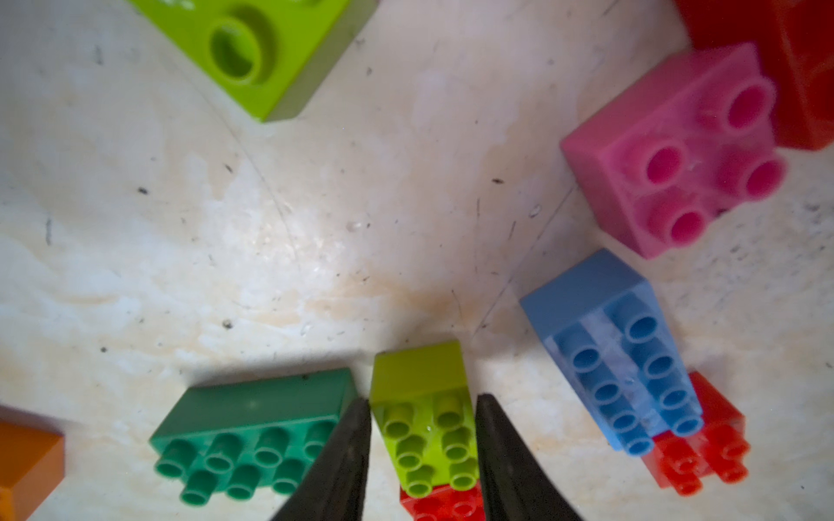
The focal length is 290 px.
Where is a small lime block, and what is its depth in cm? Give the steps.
Pixel: (419, 374)
Edges: (411, 349), (435, 486)
Apparent size = sqrt((435 - 411)**2 + (486 - 349)**2) = 139 px
Real size ~ 4.7 cm
Depth = focal length * real size / apparent size = 290 * 4.7 / 139 = 9.8 cm
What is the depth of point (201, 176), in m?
0.08
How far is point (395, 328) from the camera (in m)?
0.10
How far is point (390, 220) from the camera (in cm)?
8.7
